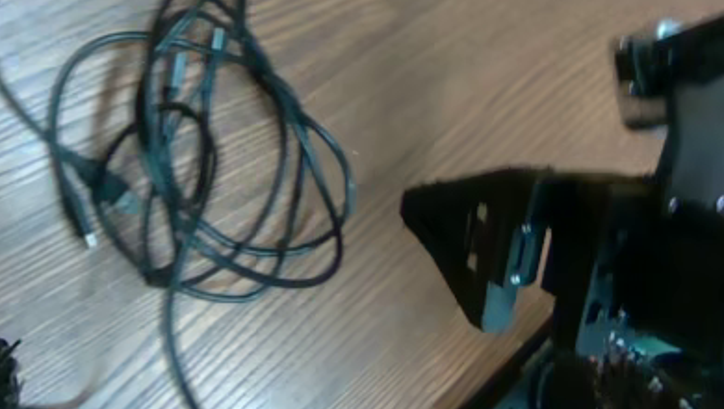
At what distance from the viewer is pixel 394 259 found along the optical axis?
0.449 meters

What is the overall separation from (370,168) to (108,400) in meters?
0.222

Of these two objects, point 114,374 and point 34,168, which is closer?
point 34,168

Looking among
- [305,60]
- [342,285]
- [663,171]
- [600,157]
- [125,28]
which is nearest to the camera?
[663,171]

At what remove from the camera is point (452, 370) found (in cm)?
48.9

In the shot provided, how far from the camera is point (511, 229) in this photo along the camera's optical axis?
0.235 metres

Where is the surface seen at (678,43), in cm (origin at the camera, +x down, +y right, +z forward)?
(-6.1, 12.0, 23.3)

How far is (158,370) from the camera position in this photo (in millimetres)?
354

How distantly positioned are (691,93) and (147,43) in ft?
0.893

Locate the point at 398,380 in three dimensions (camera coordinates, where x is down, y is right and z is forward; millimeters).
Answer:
(129, 26, 459)

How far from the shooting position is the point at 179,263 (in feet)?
1.165

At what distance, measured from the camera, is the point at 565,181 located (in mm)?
238

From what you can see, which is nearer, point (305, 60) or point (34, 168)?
point (34, 168)

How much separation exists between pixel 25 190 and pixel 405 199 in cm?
19.8

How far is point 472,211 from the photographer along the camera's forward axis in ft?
0.847

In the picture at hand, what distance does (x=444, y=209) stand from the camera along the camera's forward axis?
0.906 ft

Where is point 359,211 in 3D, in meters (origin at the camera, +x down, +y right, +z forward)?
(0.004, -0.003, 0.428)

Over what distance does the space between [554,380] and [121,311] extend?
1.072 feet

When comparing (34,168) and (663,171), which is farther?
(34,168)

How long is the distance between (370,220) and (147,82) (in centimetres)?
18.1

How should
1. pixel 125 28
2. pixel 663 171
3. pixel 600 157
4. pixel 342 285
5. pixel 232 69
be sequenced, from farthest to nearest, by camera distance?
pixel 600 157, pixel 342 285, pixel 232 69, pixel 125 28, pixel 663 171

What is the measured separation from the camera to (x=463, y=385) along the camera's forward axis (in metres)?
0.497

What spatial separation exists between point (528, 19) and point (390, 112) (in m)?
0.170
